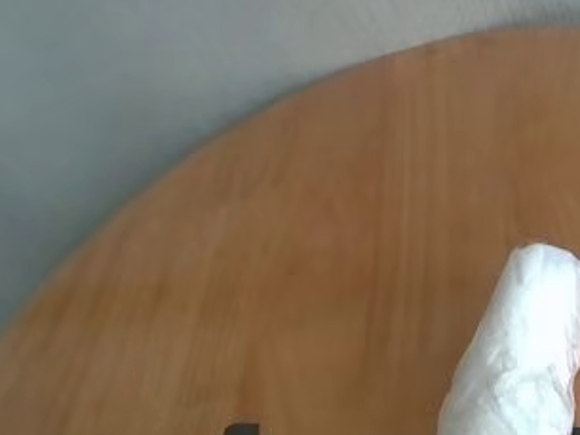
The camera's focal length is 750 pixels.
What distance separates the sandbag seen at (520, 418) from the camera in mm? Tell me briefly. Approximately 241 mm.
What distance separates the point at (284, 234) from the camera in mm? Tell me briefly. Approximately 474 mm.
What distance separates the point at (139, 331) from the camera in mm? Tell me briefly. Approximately 491 mm.
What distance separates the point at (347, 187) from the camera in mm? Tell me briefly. Approximately 472 mm.
